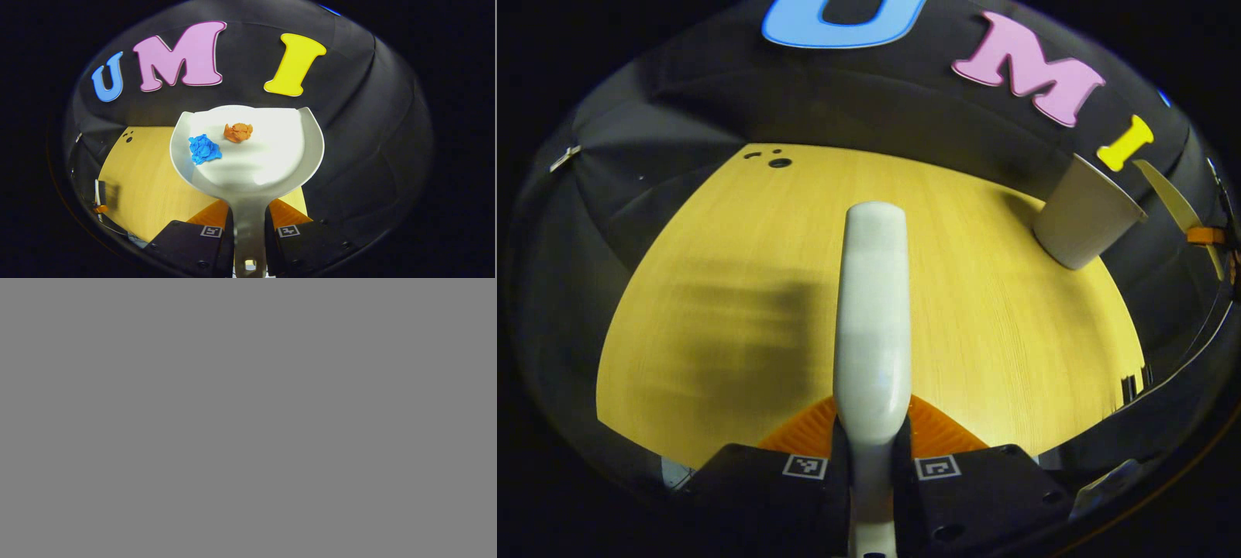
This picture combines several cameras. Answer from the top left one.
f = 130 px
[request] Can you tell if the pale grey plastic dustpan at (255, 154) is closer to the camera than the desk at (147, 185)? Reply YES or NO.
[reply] YES
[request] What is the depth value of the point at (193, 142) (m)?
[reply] 0.176 m
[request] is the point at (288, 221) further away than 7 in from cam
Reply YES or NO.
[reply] NO
